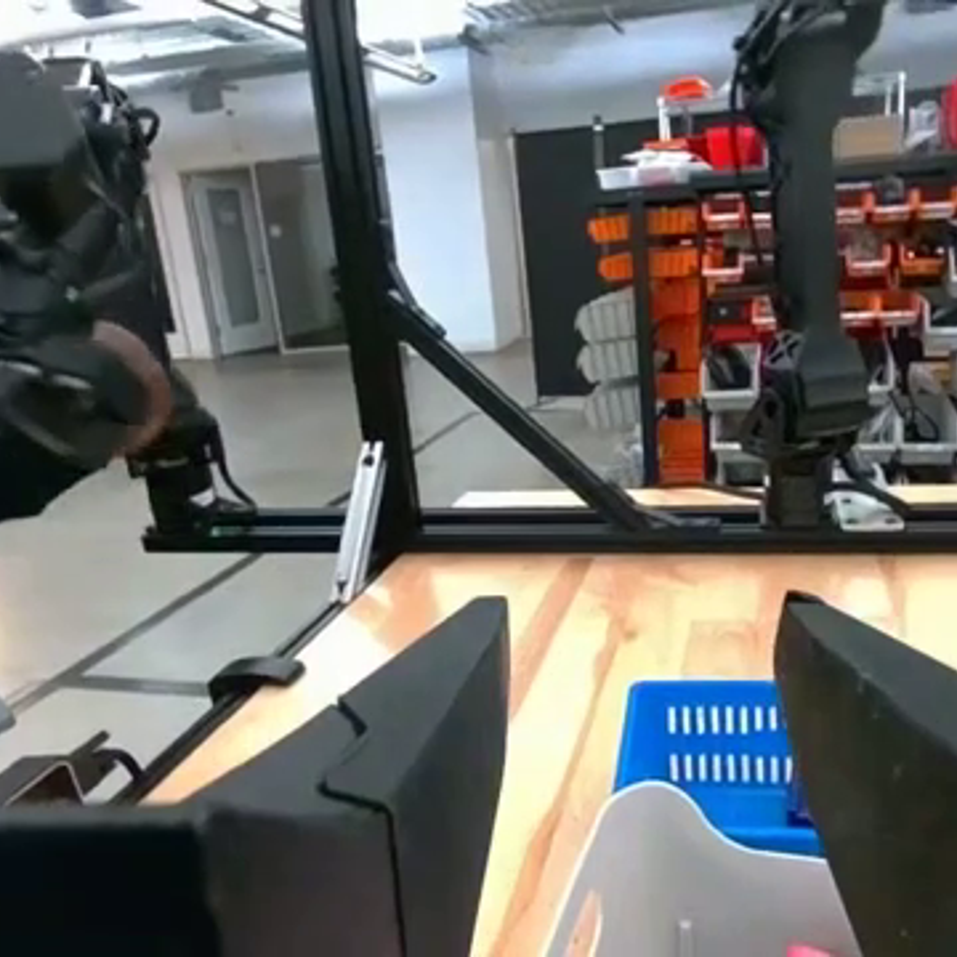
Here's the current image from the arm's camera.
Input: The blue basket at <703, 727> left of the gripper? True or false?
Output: false
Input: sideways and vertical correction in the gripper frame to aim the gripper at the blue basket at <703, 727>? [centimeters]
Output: The sideways and vertical offset from the gripper's axis to the blue basket at <703, 727> is 6.0 centimeters right and 20.0 centimeters down.
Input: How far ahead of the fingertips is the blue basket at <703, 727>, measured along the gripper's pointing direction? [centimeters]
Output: The forward distance from the fingertips along the gripper's pointing direction to the blue basket at <703, 727> is 25.0 centimeters.
